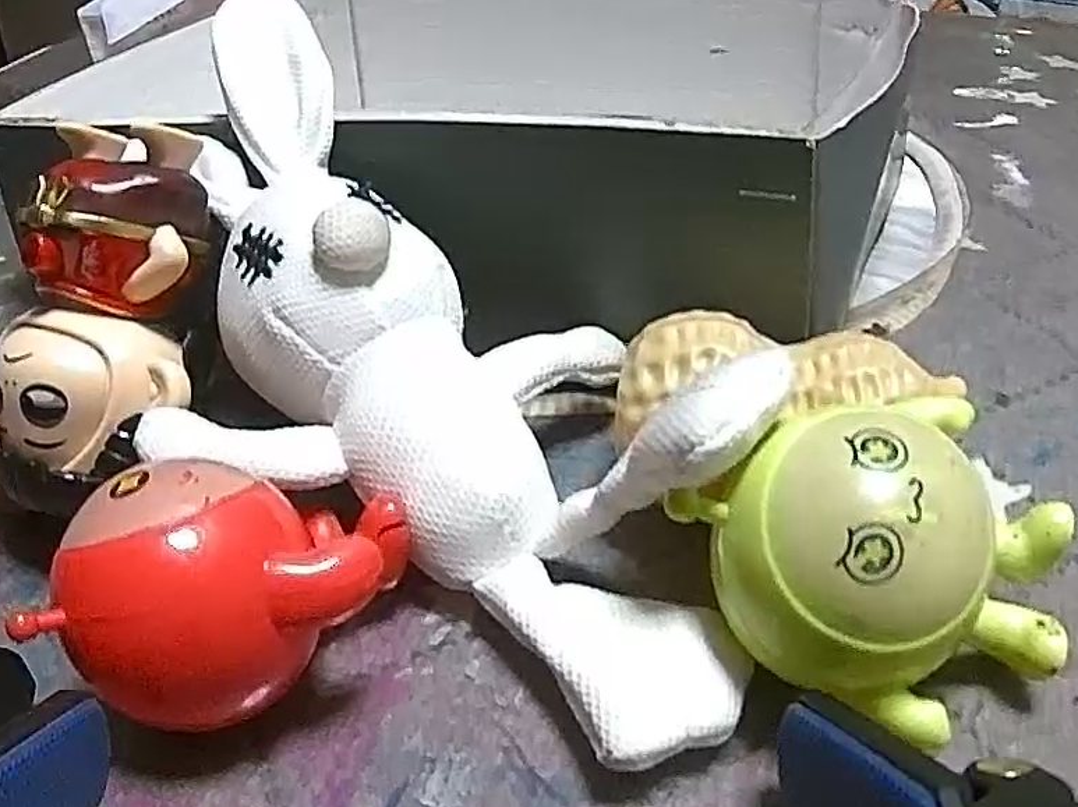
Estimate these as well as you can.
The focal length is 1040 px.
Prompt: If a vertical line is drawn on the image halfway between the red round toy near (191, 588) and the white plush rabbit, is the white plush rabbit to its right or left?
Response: right

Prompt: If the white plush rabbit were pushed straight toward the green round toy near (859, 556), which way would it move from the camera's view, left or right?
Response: right

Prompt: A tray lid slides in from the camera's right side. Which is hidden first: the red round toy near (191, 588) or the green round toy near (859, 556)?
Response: the green round toy

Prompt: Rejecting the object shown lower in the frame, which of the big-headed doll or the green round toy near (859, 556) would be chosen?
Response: the big-headed doll

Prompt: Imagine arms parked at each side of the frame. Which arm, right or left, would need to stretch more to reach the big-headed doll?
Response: right

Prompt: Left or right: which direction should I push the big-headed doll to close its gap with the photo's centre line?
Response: right

